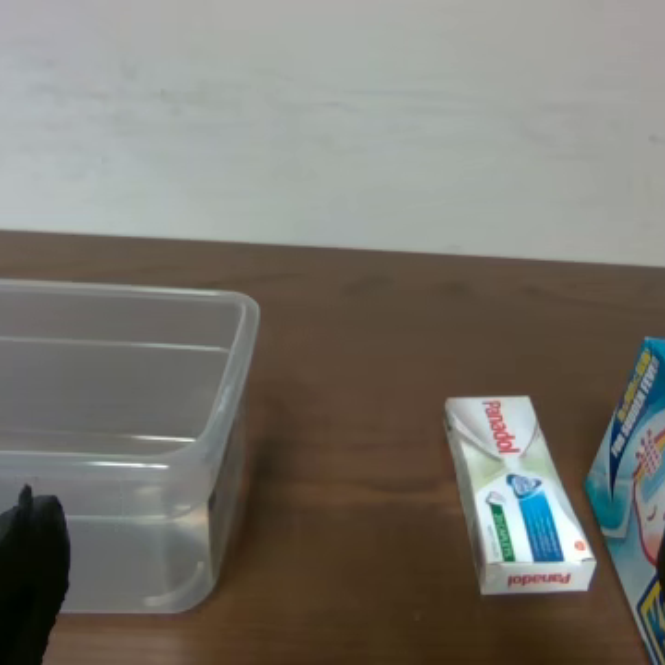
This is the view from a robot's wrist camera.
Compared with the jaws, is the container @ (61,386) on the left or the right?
left
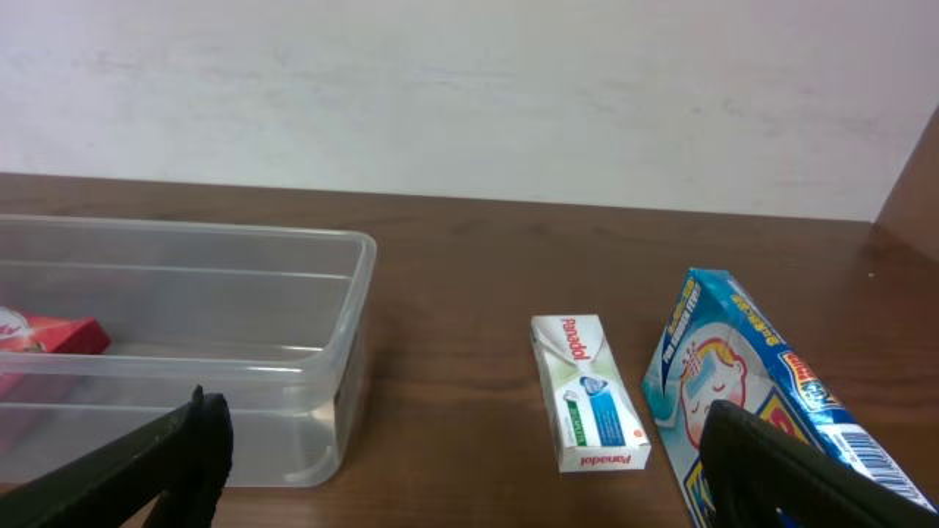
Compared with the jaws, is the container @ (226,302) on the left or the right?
left
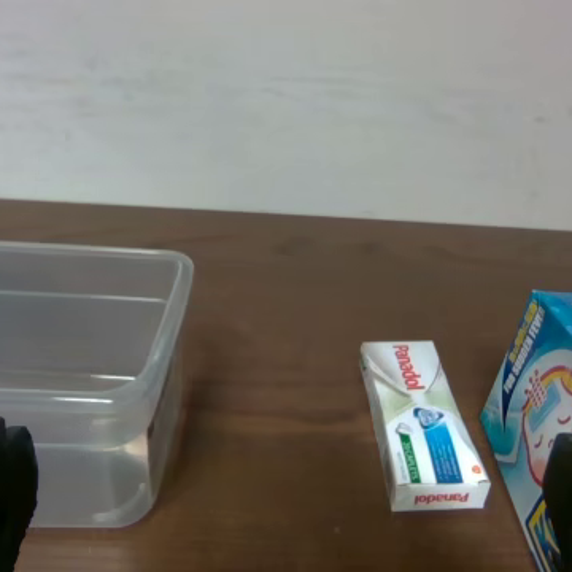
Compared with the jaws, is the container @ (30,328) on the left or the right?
left
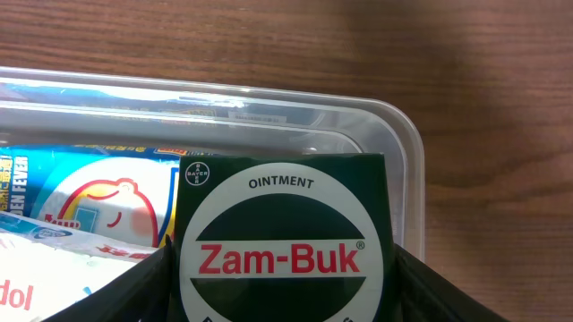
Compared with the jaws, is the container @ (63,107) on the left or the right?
left
